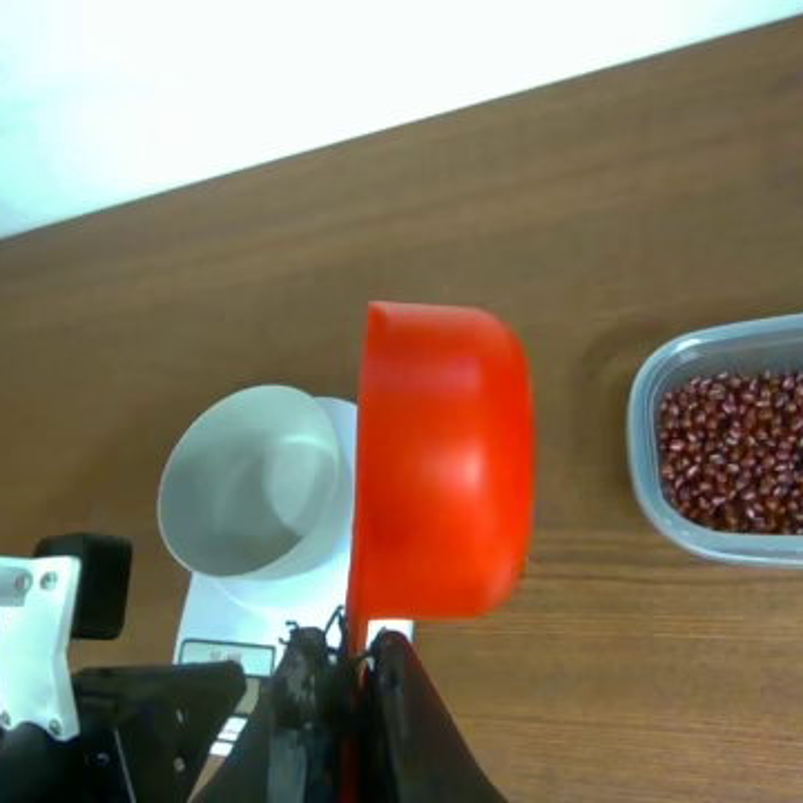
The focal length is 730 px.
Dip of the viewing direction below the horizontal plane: 54°
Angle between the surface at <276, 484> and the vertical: 88°
